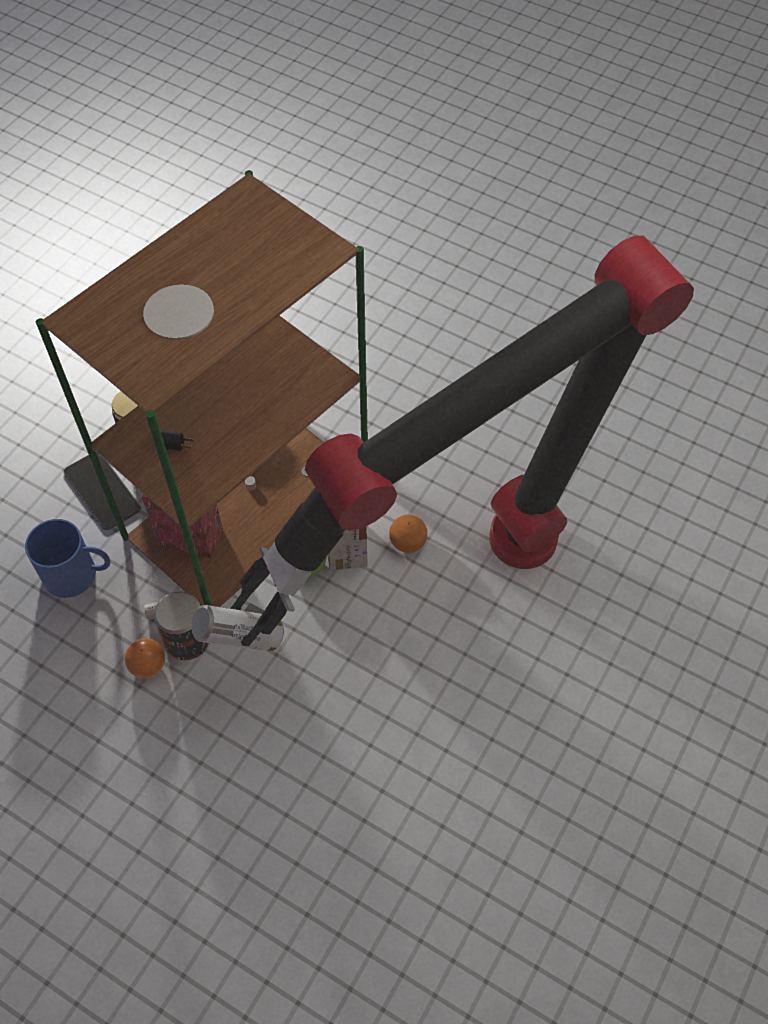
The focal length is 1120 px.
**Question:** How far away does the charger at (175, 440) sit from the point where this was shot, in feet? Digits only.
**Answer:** 5.5

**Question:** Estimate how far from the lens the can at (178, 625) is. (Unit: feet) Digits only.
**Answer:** 5.7

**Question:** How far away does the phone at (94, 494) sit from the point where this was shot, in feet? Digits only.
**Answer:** 6.5

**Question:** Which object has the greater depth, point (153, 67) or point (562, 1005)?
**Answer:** point (153, 67)

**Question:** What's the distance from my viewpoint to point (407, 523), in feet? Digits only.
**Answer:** 6.2

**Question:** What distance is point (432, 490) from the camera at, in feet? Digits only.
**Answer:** 6.6

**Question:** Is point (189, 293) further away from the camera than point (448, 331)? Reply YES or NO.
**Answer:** NO

